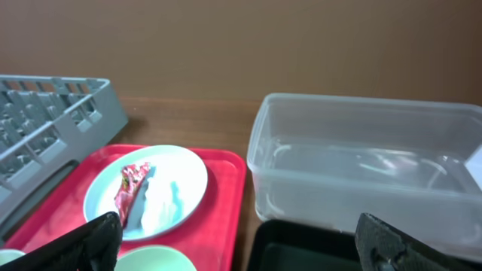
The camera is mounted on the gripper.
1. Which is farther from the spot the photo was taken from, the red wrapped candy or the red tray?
red wrapped candy
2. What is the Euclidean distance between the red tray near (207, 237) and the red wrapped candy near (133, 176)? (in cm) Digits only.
17.0
